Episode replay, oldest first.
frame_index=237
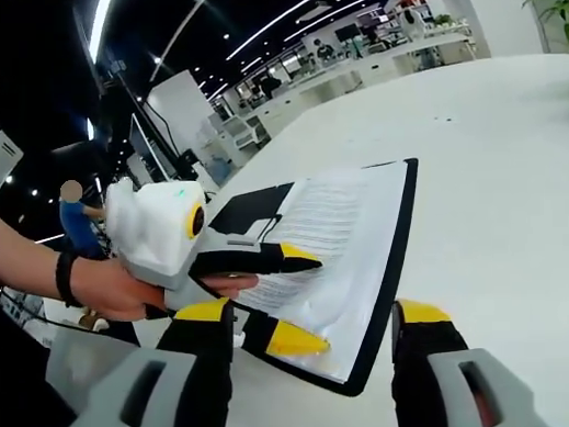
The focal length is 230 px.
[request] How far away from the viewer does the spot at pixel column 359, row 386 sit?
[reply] 5.2in
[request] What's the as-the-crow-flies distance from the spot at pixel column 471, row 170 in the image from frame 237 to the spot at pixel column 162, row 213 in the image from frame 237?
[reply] 12.9in
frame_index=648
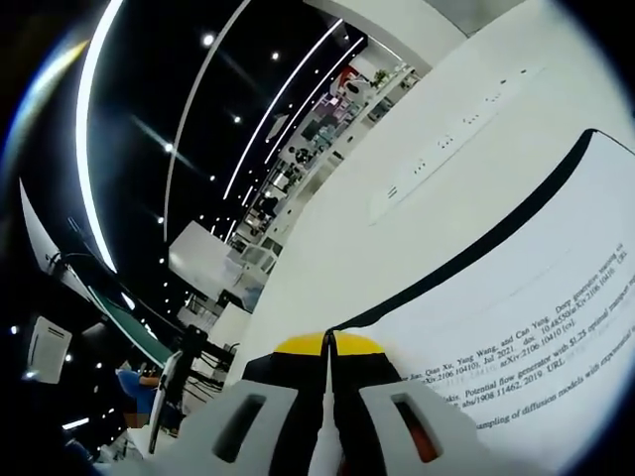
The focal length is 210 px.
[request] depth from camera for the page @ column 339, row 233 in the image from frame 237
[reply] 10.7in
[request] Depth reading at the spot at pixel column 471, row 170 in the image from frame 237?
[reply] 8.6in
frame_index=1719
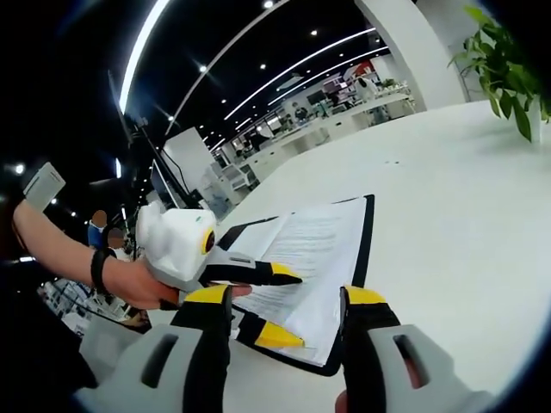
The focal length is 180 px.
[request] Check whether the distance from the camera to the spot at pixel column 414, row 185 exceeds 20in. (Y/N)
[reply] N
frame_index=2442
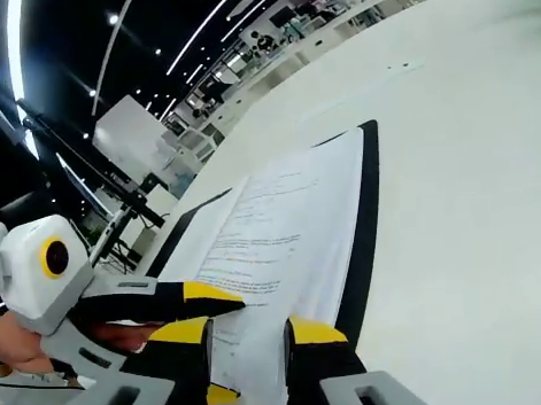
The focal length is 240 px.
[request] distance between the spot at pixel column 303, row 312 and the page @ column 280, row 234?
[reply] 3.5in
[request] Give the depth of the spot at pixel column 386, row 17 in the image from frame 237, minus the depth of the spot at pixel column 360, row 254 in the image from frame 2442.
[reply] 116.9in
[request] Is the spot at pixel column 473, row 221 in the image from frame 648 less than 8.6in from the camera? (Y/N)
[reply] Y
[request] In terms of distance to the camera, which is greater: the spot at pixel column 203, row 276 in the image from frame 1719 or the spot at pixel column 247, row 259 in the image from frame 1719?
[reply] the spot at pixel column 247, row 259 in the image from frame 1719
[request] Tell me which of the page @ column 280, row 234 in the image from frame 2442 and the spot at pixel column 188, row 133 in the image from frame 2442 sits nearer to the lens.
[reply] the page @ column 280, row 234 in the image from frame 2442
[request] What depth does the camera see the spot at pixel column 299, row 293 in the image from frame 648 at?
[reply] 11.8in
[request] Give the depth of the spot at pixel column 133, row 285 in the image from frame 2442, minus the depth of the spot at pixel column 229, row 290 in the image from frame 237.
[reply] -2.8in
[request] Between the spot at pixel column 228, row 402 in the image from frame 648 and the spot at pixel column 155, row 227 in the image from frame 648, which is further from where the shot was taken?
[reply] the spot at pixel column 155, row 227 in the image from frame 648
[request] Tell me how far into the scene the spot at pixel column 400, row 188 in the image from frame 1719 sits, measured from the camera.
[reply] 11.8in
